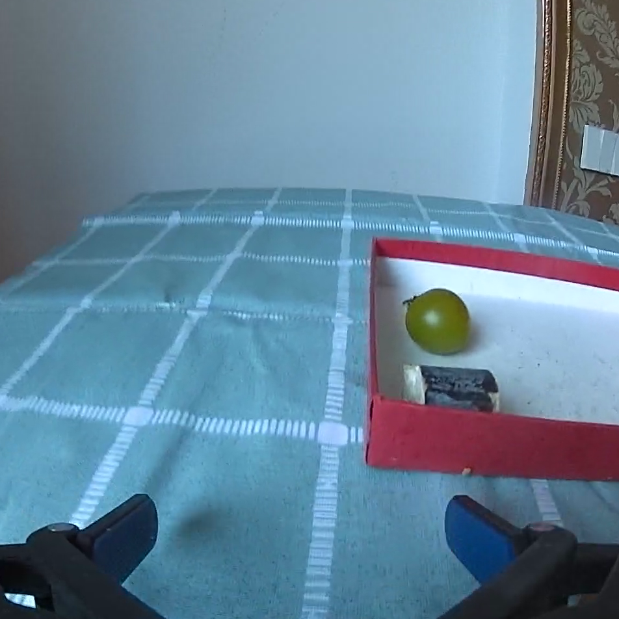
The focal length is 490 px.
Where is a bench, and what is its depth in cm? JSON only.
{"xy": [199, 374], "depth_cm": 24.9}
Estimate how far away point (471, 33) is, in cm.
67.0
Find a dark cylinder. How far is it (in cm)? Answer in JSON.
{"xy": [453, 389], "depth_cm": 17.7}
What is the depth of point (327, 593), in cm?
14.7
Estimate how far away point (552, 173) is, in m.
0.761
